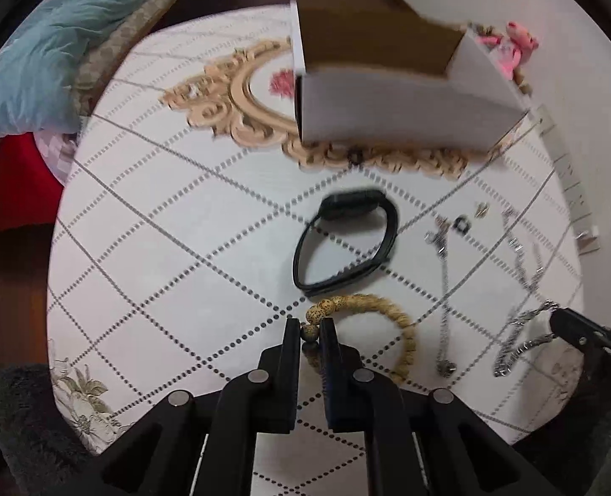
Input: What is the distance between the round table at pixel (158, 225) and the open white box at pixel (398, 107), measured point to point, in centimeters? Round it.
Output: 19 cm
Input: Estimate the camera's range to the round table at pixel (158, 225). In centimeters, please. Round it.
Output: 17 cm
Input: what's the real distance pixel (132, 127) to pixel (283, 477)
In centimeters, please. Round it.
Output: 33 cm
